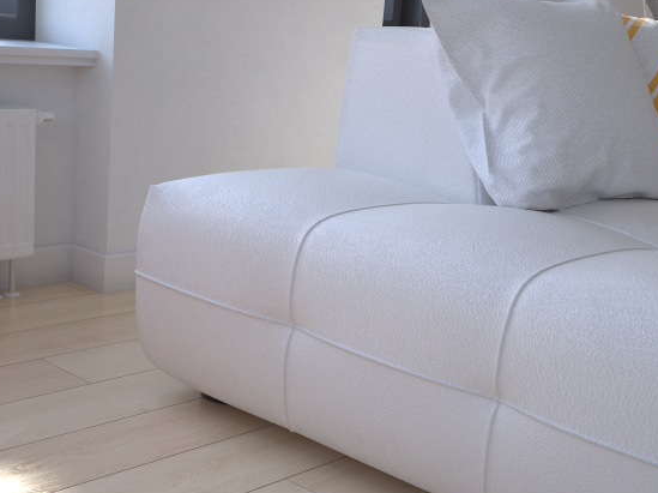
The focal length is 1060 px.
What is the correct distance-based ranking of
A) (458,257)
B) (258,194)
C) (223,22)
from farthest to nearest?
(223,22)
(258,194)
(458,257)

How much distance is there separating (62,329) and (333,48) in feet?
4.12

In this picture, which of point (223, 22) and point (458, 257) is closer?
point (458, 257)

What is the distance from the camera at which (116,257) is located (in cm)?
273

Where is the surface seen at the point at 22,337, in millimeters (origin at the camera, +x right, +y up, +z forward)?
(-668, -199, 2319)

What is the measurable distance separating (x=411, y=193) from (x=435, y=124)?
0.21 m

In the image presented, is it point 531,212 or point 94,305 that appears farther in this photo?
point 94,305

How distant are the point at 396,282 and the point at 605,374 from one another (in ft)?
1.21

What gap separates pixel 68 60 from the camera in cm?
261

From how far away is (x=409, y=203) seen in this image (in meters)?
1.93

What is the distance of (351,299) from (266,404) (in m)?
0.30

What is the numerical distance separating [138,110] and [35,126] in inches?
10.8

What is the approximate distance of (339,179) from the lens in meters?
2.01

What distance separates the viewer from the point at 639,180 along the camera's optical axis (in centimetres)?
210

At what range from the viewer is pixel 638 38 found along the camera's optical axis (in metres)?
2.33

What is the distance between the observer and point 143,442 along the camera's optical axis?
1827 millimetres

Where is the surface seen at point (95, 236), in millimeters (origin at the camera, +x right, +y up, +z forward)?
(-600, 24, 2746)

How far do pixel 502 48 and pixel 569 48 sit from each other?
13cm

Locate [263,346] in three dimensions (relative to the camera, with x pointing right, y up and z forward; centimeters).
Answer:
(-11, -17, 180)

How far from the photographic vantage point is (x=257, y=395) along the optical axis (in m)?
1.84

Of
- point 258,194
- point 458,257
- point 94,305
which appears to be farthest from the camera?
point 94,305

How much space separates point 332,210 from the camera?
181 centimetres

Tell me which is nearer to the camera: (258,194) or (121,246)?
(258,194)
